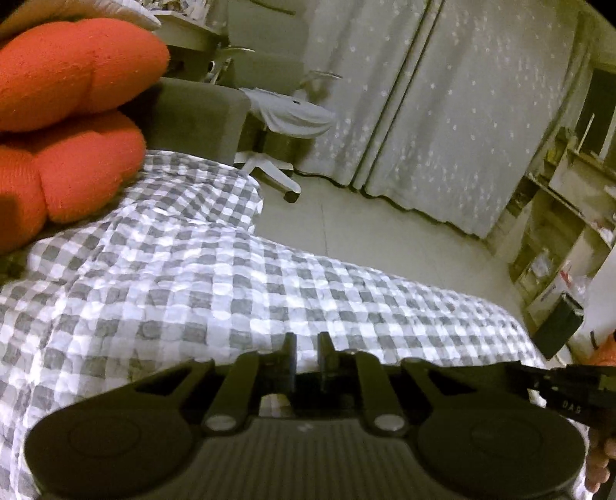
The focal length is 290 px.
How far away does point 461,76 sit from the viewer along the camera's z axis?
1273 millimetres

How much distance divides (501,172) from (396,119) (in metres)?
0.91

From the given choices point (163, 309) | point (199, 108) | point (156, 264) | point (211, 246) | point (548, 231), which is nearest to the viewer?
point (163, 309)

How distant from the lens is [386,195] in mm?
1809

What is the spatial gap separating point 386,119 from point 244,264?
1.59 meters

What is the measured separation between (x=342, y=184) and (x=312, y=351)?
1.67 m

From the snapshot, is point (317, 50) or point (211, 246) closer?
point (211, 246)

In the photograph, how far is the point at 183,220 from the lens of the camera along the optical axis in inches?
12.75

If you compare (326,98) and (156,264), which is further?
(326,98)

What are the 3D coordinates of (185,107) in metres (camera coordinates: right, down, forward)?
(-0.192, -0.266, 0.381)

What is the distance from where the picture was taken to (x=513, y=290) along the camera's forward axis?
1580 millimetres

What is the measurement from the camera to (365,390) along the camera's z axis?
0.07 metres

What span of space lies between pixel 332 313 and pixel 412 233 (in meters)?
1.51

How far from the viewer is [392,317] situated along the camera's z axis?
11.59 inches

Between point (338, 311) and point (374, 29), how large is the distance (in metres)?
1.72

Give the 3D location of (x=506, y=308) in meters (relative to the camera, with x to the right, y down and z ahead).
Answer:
(1.150, 0.208, 1.347)

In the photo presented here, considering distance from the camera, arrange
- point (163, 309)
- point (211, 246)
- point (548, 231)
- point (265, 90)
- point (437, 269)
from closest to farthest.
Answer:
1. point (163, 309)
2. point (211, 246)
3. point (265, 90)
4. point (437, 269)
5. point (548, 231)

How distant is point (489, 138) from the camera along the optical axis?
58.92 inches

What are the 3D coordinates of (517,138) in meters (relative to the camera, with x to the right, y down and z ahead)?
(1.521, -0.953, 1.473)

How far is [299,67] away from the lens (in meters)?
1.23

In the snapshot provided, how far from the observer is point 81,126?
223 mm

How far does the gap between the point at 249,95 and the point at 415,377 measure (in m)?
1.19

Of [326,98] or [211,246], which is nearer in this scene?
[211,246]
